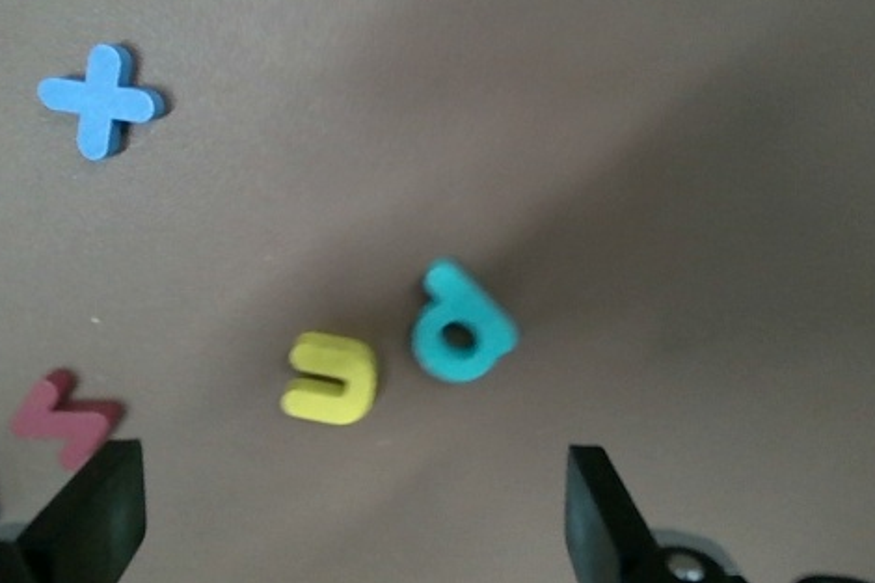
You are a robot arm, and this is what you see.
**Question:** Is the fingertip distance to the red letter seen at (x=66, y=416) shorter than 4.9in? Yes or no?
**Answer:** Yes

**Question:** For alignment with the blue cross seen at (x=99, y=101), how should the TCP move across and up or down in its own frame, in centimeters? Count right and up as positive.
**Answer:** (-6.8, 8.2)

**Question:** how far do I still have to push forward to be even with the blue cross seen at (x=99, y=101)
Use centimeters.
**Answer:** 3.1

